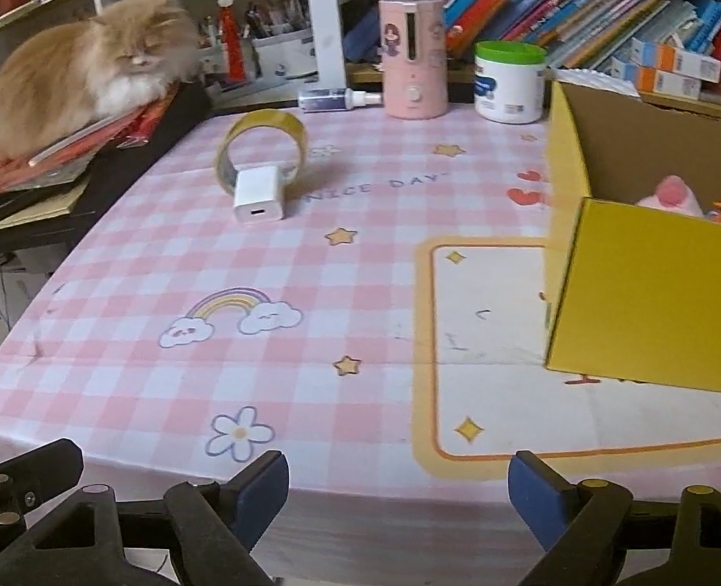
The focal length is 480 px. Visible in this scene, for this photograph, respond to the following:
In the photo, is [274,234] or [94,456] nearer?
[94,456]

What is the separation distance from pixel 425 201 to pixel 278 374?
0.759 feet

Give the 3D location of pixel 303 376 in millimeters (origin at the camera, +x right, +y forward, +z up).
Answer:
(-36, 295, -51)

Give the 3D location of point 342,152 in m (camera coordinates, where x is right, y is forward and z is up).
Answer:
(-0.023, 0.554, 0.166)

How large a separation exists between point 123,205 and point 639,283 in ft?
1.763

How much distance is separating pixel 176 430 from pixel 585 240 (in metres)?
0.252

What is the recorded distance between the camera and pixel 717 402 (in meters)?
0.240

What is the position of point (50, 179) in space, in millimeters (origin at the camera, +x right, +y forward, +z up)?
(-381, 496, 149)

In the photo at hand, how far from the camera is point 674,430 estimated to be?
0.762ft

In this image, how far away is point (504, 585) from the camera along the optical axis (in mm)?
253

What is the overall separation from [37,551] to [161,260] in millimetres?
392

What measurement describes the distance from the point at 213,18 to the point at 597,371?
0.990m

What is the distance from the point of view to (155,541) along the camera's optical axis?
0.082m

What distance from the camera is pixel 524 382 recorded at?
27.4 cm

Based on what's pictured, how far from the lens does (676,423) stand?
236 millimetres

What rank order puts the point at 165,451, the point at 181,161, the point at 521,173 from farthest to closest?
the point at 181,161 > the point at 521,173 > the point at 165,451

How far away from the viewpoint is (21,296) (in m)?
1.169

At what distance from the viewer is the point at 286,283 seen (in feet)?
1.209

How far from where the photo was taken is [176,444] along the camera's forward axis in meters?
0.264

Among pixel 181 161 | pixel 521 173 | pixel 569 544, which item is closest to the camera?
pixel 569 544

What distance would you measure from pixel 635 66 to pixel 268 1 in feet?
2.239

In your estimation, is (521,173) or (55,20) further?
(55,20)

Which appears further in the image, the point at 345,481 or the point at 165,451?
the point at 165,451
